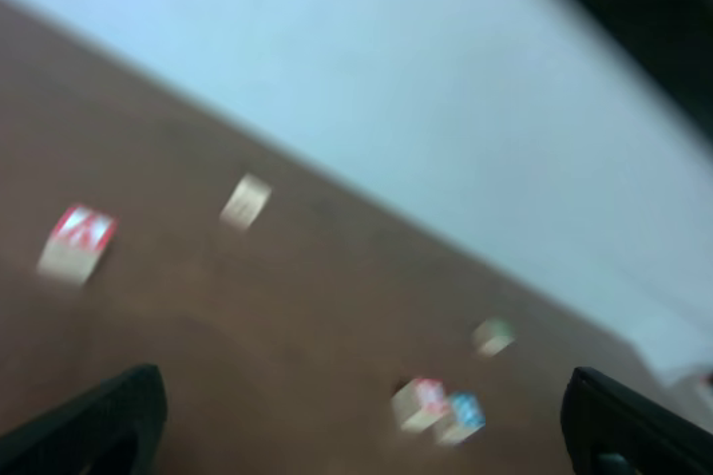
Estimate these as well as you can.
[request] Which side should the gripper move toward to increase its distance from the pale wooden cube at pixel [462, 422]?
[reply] left
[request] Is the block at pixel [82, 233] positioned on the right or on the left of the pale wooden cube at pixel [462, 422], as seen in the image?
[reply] left
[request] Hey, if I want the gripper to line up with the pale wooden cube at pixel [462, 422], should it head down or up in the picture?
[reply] down
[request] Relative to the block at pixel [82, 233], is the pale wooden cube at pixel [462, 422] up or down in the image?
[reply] down
